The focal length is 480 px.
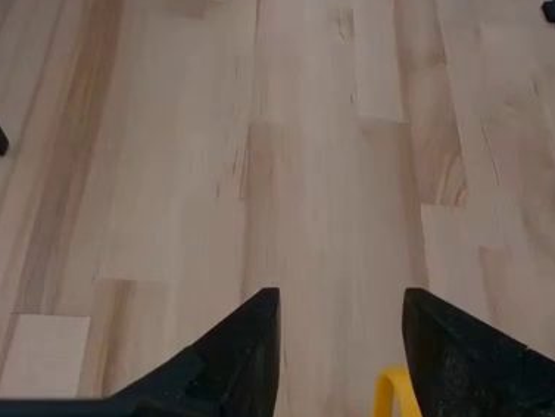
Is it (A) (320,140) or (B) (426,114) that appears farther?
(B) (426,114)

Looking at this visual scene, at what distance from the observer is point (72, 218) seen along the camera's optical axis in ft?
1.084

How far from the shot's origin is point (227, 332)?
81 mm

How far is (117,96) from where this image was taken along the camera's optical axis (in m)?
0.381

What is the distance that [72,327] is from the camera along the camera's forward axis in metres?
0.298

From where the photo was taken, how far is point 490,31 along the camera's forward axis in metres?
0.491

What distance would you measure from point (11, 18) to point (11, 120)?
0.326ft

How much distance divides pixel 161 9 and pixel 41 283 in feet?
0.842

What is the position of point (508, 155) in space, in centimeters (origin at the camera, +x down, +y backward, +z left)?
(-4.8, -41.8, -20.8)

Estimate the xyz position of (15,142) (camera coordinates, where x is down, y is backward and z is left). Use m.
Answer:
(-0.046, -0.350, 0.185)

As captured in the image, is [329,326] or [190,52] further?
[190,52]

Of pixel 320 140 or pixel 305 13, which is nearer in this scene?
pixel 320 140

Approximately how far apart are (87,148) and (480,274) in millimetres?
310

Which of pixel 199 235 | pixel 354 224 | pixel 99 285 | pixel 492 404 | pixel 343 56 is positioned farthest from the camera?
pixel 343 56

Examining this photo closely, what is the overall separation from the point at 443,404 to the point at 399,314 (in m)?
0.264

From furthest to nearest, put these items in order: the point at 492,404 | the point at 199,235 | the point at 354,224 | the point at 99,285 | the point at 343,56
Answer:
the point at 343,56 > the point at 354,224 > the point at 199,235 > the point at 99,285 > the point at 492,404

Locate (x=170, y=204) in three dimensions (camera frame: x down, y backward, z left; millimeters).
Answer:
(-3, -347, 76)

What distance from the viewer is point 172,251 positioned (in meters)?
0.331

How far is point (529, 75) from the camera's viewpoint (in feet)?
1.542

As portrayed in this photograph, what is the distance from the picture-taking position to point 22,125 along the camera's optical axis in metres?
0.357

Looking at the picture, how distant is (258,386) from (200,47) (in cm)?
38.3

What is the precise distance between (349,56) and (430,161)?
0.408 ft

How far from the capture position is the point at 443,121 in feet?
1.391
